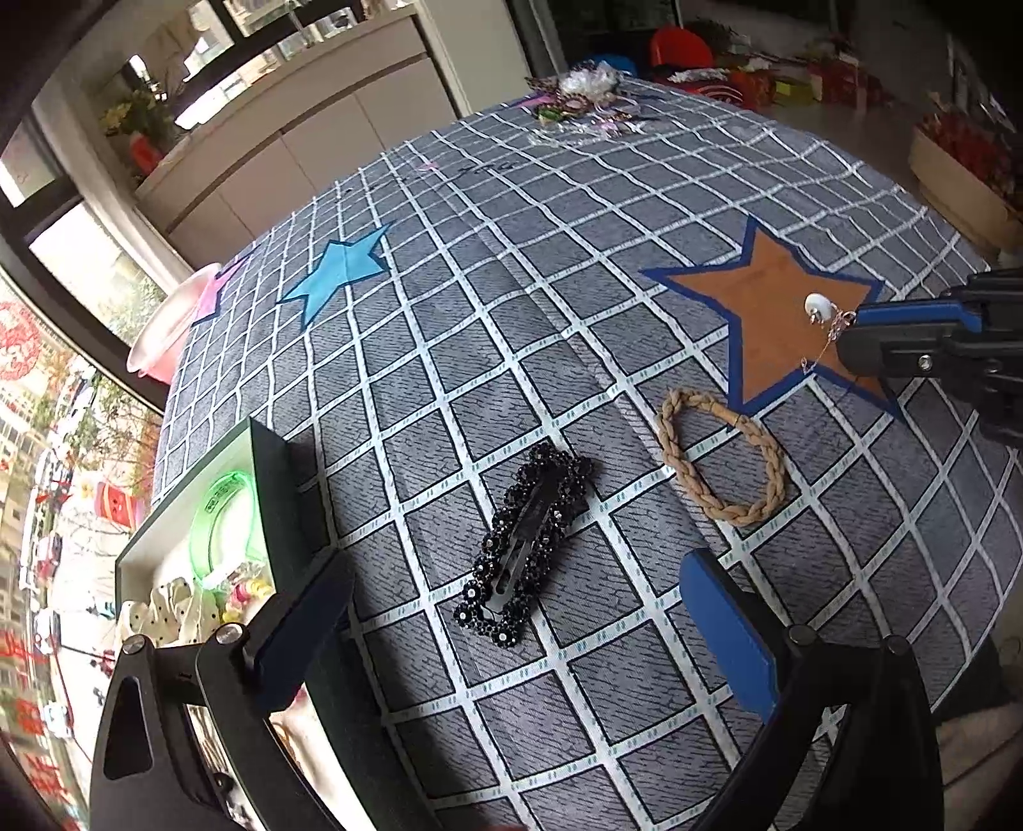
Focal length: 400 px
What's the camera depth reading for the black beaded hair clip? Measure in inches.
6.1 in
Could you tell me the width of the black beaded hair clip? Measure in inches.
1.0 in
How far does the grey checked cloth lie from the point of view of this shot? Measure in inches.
8.1 in
